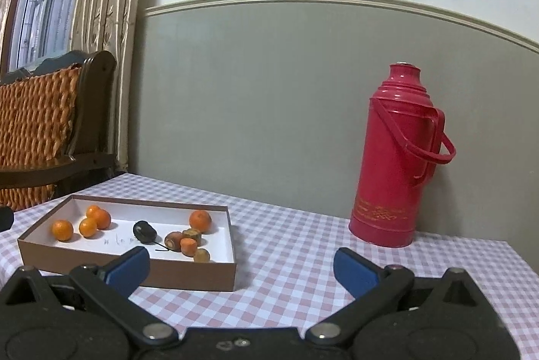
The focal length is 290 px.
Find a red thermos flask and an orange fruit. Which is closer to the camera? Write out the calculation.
Red thermos flask: pixel (405, 128), depth ≈ 46.3 cm
Orange fruit: pixel (199, 220), depth ≈ 51.4 cm
Depths: 46.3 < 51.4
Closer to the camera: red thermos flask
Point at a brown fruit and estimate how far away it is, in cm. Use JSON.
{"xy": [188, 246], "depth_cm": 43.5}
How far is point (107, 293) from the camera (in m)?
0.070
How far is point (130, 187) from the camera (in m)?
0.742
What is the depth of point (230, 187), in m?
0.799
